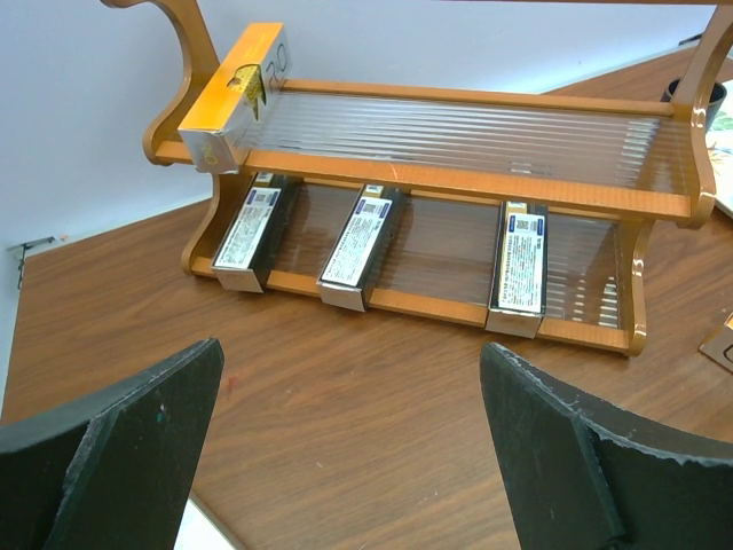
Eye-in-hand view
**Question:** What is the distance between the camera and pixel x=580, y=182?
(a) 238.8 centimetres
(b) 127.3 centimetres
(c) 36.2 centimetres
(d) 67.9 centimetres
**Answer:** (c) 36.2 centimetres

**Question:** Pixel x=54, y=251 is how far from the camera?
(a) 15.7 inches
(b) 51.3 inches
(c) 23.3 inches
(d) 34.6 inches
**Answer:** (c) 23.3 inches

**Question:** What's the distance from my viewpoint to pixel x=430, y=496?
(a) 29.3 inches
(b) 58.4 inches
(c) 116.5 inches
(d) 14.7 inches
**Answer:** (d) 14.7 inches

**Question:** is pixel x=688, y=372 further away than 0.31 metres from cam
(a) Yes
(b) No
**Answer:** (a) Yes

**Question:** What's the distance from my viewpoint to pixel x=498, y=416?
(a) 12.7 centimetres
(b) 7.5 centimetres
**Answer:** (a) 12.7 centimetres

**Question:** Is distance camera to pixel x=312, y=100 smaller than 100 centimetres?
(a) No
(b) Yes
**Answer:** (b) Yes

